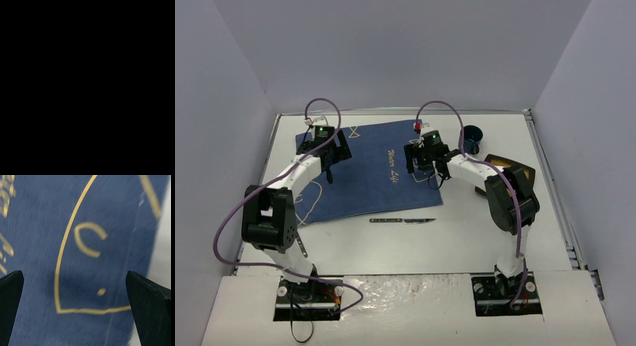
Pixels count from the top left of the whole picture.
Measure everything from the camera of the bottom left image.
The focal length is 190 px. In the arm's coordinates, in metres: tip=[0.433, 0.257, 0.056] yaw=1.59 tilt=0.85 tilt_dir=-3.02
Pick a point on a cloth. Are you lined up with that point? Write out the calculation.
Cloth: pixel (42, 231)
Where the gripper would land if lowered straight down: (78, 268)
Gap right in the image: about -0.036 m
Gap up in the image: about 0.039 m
Image right, in the arm's axes = (cos(yaw), sin(yaw)) = (cos(1.59), sin(1.59)) = (-0.019, 1.000)
Image up, in the arm's axes = (-sin(yaw), cos(yaw)) = (-1.000, -0.019)
Move = gap right * image right + gap up * image up = -0.036 * (-0.019, 1.000) + 0.039 * (-1.000, -0.019) = (-0.038, -0.037) m
New position = tip + move = (0.433, 0.257) + (-0.038, -0.037) = (0.395, 0.220) m
Length of the move = sqrt((-0.038)^2 + (-0.037)^2) = 0.053 m
Lined up (within 0.02 m)? 0.053 >= 0.02, so no
